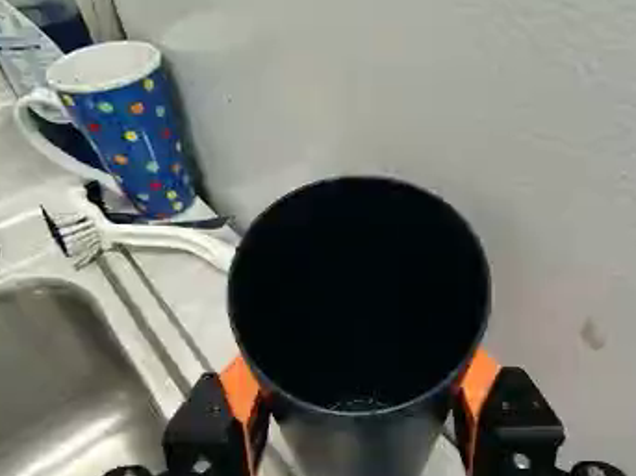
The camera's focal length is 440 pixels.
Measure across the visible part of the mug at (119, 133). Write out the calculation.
Actual size ~ 12.6 cm
Edges: (40, 151), (176, 121)
Apparent size = sqrt((176 - 40)**2 + (151 - 121)**2) = 139 px
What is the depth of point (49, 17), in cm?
36.6
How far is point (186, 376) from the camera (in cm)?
32.7
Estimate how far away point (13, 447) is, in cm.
45.9
